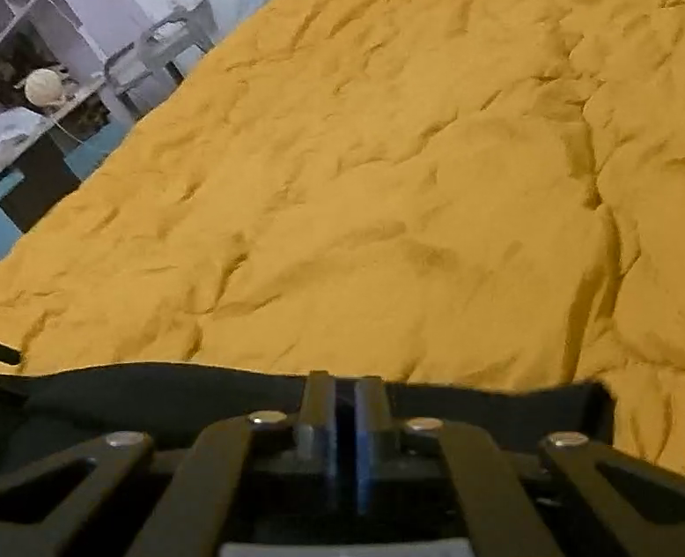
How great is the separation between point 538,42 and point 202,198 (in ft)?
1.614

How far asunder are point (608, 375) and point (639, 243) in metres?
0.083

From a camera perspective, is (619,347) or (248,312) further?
(248,312)

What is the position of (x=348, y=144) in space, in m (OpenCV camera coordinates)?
(0.006, -0.144, 0.703)

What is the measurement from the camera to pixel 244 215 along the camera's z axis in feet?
2.334

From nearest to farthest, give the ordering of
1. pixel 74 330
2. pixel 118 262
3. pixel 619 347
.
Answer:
pixel 619 347, pixel 74 330, pixel 118 262

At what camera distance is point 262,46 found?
132.7cm

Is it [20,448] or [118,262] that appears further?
[118,262]

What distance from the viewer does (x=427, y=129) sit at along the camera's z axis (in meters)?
0.589

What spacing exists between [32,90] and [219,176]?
164.3 cm

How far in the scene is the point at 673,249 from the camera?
0.276m

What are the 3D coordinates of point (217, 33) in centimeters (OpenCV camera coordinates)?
(-45.3, -87.1, 222.5)

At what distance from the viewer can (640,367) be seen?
239 millimetres

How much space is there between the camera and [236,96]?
124.9 cm

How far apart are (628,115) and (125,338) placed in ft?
1.568

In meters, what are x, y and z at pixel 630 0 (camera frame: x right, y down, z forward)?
(0.285, -0.270, 0.565)

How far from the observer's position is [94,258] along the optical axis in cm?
92.5

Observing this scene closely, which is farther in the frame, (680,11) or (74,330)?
(74,330)

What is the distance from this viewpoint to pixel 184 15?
2.028m

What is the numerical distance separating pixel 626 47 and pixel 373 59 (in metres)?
0.562

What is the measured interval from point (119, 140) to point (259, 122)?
52.14 inches

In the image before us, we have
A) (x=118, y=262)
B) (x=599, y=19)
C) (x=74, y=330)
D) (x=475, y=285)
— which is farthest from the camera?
(x=118, y=262)

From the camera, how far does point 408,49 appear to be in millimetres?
892
